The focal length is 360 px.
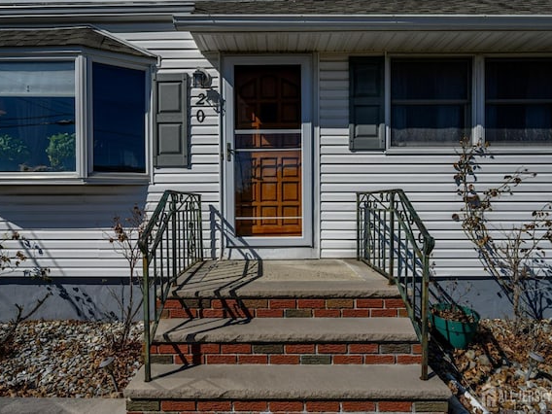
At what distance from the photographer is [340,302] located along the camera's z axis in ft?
9.48

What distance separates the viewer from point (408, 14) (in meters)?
3.37

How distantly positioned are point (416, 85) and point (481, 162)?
111 cm

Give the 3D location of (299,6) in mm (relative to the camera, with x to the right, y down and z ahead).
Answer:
(244, -2064, 3702)

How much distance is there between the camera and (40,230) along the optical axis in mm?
3893

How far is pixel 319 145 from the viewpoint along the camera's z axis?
400 centimetres

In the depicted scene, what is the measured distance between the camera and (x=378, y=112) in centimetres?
395

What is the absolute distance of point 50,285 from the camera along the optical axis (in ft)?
12.9

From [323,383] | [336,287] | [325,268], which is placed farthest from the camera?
[325,268]

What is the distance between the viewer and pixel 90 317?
394 cm

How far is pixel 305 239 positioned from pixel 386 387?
1919mm

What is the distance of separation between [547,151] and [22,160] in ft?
18.3

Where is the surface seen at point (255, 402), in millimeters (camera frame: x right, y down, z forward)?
(-134, 1252, 2298)

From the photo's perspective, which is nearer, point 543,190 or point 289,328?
point 289,328

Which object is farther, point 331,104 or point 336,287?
point 331,104

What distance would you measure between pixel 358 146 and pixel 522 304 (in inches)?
97.8

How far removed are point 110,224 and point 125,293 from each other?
0.79 metres

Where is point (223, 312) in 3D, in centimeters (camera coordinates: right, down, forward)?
(-42, 84, 287)

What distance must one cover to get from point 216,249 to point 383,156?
83.4 inches

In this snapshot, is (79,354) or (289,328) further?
(79,354)

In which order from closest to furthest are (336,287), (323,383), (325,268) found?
(323,383), (336,287), (325,268)

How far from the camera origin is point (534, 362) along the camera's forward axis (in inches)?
117

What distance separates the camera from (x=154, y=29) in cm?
394
